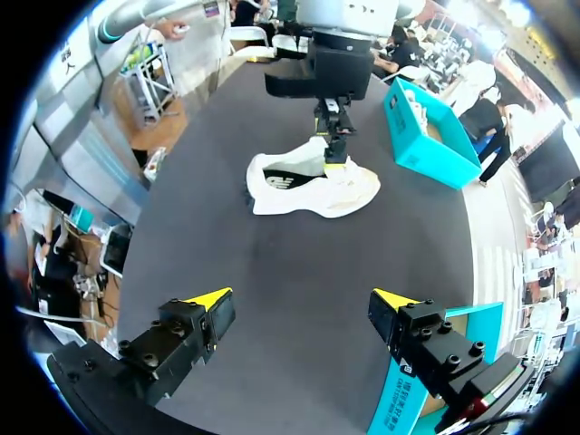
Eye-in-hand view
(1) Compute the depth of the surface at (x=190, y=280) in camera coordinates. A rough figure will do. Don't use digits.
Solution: Thirty-two centimetres.
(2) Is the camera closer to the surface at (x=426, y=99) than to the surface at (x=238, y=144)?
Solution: No.
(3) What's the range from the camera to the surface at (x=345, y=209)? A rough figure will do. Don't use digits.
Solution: Thirty-nine centimetres.
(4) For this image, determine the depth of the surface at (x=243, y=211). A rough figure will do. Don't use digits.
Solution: Thirty-nine centimetres.
